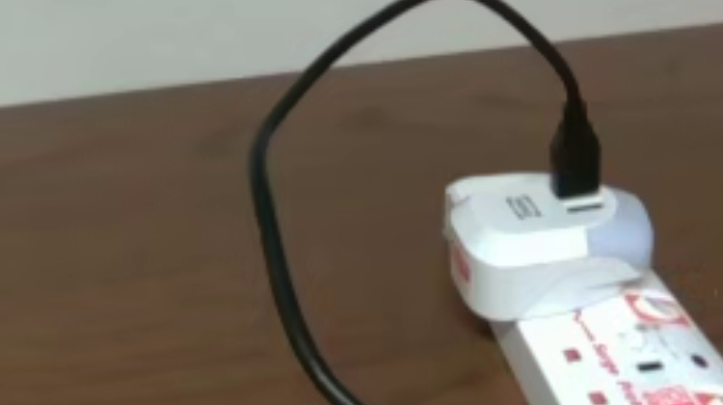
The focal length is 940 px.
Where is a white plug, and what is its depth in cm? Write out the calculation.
Position in the image: (548, 253)
Edges: (449, 247), (649, 247)
Size in pixels = 649 − 449 = 200 px
Actual size ≈ 7.1 cm
Distance from the camera = focal length × actual size / size in pixels = 940 × 7.1 / 200 = 33.4 cm
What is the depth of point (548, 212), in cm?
34.3
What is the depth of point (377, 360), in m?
0.368
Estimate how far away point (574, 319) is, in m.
0.335
